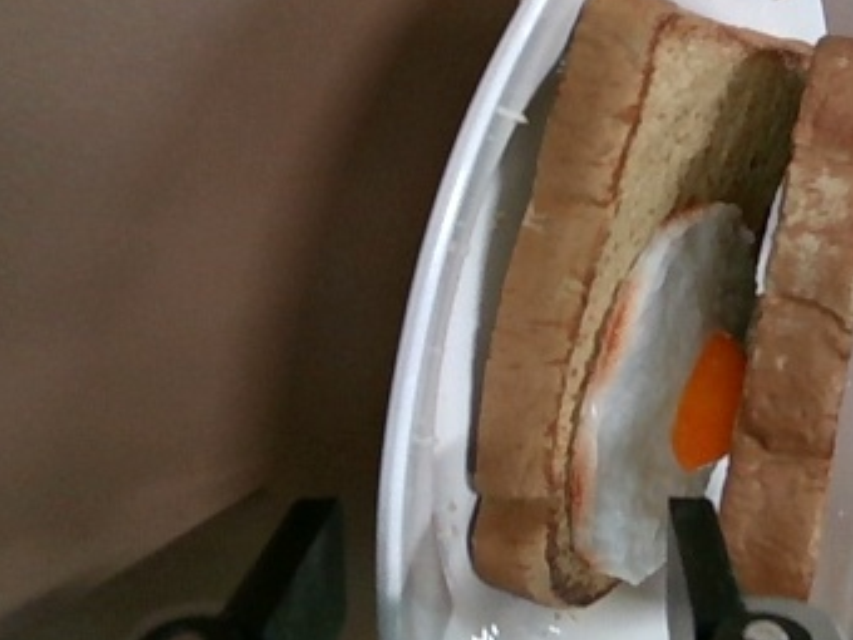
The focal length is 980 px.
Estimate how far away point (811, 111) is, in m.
0.198
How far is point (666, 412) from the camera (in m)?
0.210
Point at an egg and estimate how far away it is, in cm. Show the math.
Pixel: (683, 304)
Opposite edges: (607, 573), (721, 204)
Size in pixels = sqrt((721 - 607)**2 + (573 - 204)**2) = 386 px
True size ~ 8.3 cm
Depth = focal length * true size / size in pixels = 980 * 8.3 / 386 = 21.1 cm
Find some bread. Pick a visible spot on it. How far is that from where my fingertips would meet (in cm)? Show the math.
Where the fingertips would meet: pixel (503, 546), depth ~ 16.4 cm
Bread: pixel (676, 104), depth ~ 18.7 cm
Ahead = object depth - fingertip depth = 18.7 - 16.4 = 2.3 cm
Right of the fingertips ~ 3.2 cm
Down from the fingertips ~ -7.7 cm
Straight-line distance = sqrt(ahead**2 + right**2 + down**2) = sqrt(2.3**2 + 3.2**2 + (-7.7)**2) = 8.6 cm
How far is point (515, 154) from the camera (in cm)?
18.8
